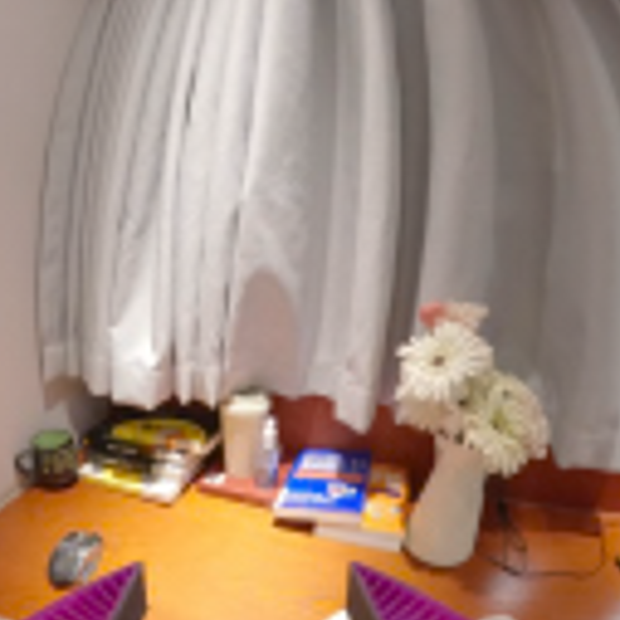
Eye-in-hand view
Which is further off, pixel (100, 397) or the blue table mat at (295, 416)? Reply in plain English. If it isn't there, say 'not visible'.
not visible
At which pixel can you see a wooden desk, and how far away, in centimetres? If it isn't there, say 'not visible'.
(207, 568), 52.8 centimeters
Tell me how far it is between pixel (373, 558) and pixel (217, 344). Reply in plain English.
Best guess: 42.8 centimeters.
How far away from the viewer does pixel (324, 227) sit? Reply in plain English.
It's about 76.2 centimeters away.
